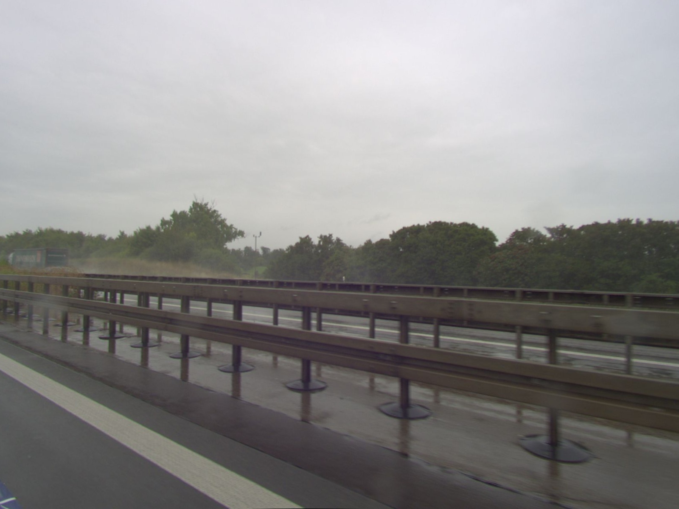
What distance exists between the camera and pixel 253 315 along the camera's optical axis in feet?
43.7

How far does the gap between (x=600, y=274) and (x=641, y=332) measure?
79.5 feet

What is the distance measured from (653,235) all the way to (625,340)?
23.7 m

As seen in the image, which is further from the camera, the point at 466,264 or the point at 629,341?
the point at 466,264

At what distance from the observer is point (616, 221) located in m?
23.8

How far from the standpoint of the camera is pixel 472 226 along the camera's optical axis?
30.3 meters

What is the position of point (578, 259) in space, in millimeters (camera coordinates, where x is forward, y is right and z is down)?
(24930, 13407, 273)

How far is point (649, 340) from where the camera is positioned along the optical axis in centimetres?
298

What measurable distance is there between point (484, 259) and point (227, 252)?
47894mm

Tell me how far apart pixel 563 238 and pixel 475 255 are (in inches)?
201

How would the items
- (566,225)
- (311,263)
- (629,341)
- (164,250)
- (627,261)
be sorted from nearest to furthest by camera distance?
(629,341) → (627,261) → (566,225) → (311,263) → (164,250)

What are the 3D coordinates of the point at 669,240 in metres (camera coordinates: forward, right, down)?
(22.49, 16.41, -0.68)

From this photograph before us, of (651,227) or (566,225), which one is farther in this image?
(566,225)

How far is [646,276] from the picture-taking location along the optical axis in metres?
21.9

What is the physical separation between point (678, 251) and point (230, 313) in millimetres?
22297

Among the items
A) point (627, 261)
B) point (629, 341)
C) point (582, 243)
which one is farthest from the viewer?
point (582, 243)

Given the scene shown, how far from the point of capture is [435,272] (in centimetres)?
2920

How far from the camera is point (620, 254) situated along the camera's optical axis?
23345 millimetres

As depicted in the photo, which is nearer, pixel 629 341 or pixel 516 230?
pixel 629 341

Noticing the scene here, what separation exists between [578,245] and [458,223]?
8.58m

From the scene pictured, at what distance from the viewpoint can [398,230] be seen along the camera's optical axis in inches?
1317

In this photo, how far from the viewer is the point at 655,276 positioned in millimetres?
21628

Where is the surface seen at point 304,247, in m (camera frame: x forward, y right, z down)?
(36.59, -3.08, -0.61)
